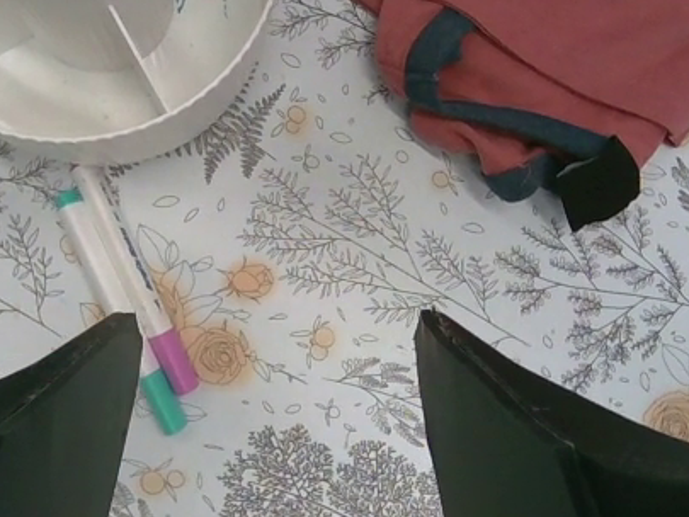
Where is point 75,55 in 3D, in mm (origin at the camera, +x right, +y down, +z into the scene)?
(-109, -83, 260)

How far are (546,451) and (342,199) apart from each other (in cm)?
25.6

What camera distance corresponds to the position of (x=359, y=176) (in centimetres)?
33.0

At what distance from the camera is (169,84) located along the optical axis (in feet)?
0.968

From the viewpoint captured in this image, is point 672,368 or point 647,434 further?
point 672,368

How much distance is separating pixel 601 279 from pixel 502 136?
3.68 inches

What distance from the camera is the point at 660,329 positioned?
359 millimetres

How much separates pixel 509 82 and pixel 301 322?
15.2 centimetres

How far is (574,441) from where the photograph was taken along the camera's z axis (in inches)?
3.20

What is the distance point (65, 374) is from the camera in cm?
10.0

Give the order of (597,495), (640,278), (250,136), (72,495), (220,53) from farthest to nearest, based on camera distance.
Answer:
(640,278)
(250,136)
(220,53)
(72,495)
(597,495)

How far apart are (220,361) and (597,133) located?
20.7cm

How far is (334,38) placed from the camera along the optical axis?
0.328 m

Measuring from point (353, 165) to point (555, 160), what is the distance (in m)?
0.096

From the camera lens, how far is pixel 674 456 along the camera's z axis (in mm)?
74

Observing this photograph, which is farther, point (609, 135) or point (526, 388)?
point (609, 135)

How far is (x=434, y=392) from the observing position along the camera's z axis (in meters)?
0.134

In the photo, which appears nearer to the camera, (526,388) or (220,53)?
(526,388)

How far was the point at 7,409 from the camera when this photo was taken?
0.086 metres

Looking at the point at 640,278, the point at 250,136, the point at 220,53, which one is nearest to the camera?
the point at 220,53

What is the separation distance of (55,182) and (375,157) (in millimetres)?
154

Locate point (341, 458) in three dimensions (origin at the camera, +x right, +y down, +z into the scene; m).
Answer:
(-0.002, 0.097, 0.328)

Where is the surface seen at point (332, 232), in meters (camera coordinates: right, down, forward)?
(-0.006, -0.013, 0.328)
